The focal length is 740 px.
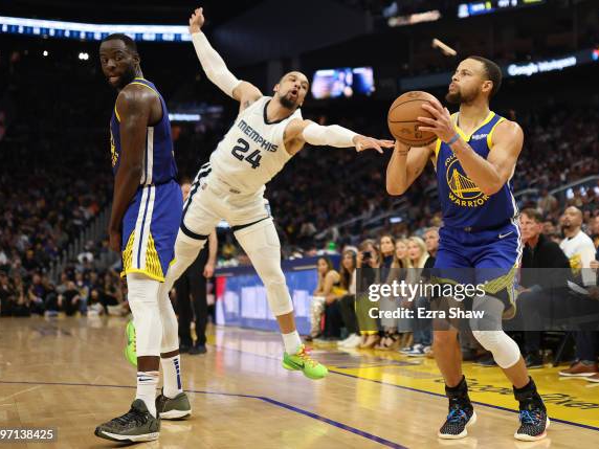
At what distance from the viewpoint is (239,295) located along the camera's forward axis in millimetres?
15334

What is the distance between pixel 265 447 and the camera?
12.8ft

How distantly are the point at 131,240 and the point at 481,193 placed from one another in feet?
6.55

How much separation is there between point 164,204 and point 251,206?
104 centimetres

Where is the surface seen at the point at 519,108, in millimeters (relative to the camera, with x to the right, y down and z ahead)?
(9534, -5028, 31982)

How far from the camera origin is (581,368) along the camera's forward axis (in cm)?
692

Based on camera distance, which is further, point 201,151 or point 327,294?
point 201,151

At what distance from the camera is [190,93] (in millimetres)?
36555

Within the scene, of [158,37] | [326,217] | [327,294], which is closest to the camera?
[327,294]

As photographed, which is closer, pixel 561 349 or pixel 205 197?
pixel 205 197

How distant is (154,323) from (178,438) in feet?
2.16

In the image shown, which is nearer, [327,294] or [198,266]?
[198,266]

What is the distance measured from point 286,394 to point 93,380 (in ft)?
6.26

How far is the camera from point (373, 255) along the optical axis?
10.6 meters

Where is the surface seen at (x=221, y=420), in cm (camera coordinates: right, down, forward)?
(-50, 125, 472)

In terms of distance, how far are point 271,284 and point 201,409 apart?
1.00 metres

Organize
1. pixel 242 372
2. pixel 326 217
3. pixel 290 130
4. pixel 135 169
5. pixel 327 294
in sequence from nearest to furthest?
pixel 135 169 → pixel 290 130 → pixel 242 372 → pixel 327 294 → pixel 326 217

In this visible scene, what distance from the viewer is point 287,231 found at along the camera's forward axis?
2556cm

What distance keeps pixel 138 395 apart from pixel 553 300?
4763mm

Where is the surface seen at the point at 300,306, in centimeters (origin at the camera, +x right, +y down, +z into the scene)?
(1, 141, 1273)

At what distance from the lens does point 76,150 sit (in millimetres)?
34142

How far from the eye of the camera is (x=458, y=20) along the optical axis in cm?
3062

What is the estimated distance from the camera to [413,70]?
32601 millimetres
